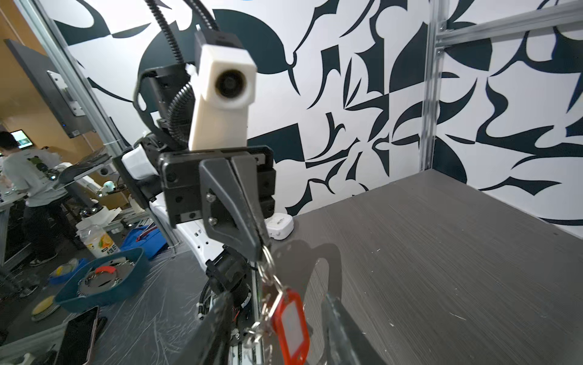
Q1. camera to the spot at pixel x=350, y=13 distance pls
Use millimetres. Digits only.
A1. 586

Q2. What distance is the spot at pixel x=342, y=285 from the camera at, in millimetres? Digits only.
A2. 485

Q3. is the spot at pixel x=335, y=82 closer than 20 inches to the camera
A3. No

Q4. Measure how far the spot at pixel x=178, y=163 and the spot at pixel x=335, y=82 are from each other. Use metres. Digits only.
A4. 0.637

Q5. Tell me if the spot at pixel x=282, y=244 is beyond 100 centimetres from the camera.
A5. No

